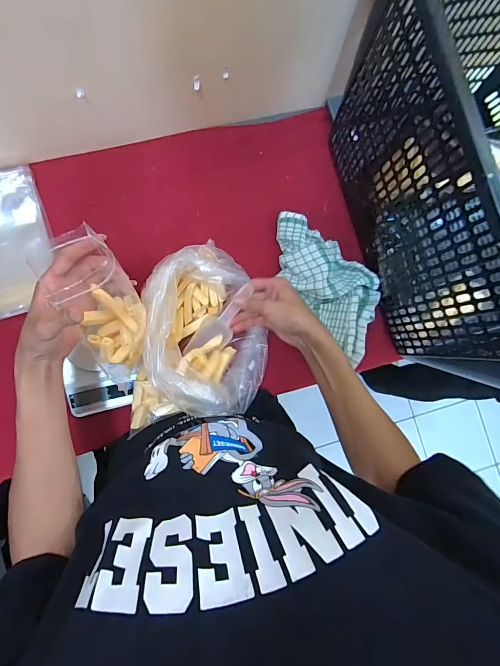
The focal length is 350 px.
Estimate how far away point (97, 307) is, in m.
0.430
